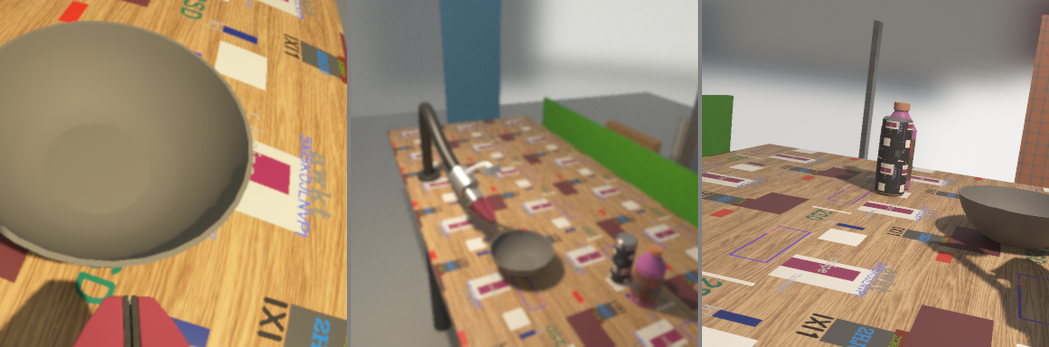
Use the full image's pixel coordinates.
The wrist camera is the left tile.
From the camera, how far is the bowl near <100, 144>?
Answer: Maybe 259 millimetres.
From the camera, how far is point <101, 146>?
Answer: Maybe 258 millimetres.
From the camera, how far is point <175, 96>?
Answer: Maybe 268 millimetres.
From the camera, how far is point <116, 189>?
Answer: Maybe 244 millimetres.
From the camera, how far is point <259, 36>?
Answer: Maybe 385 millimetres.
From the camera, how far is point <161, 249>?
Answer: Maybe 193 millimetres.
